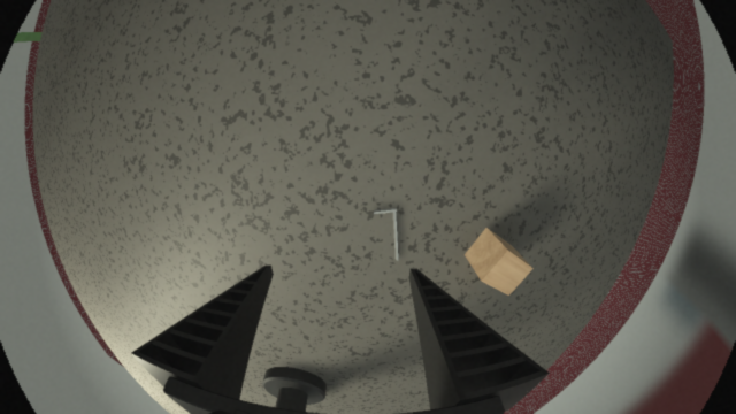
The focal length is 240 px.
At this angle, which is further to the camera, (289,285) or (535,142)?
(289,285)

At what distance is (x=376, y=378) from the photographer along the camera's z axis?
269mm

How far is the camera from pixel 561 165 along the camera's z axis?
166 mm

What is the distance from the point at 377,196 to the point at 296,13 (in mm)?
144

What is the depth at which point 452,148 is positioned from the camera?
161 millimetres

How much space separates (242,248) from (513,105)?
0.812 feet

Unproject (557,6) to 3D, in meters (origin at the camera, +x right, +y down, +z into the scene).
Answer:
(0.163, -0.173, 0.111)

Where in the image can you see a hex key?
[395,228]

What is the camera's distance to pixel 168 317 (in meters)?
0.230

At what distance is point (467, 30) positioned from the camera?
129mm

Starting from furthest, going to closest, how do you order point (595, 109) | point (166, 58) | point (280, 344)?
point (280, 344) > point (595, 109) > point (166, 58)

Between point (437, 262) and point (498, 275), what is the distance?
54 millimetres

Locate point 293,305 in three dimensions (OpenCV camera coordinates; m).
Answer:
(-0.071, 0.094, 0.212)

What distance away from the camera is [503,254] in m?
0.154

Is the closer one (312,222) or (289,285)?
(312,222)

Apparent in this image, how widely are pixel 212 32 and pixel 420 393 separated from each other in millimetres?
496

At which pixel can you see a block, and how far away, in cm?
(497,262), 15.5 cm

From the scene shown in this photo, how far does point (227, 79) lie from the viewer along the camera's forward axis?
0.137m

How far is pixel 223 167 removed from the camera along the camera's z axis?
0.161 meters
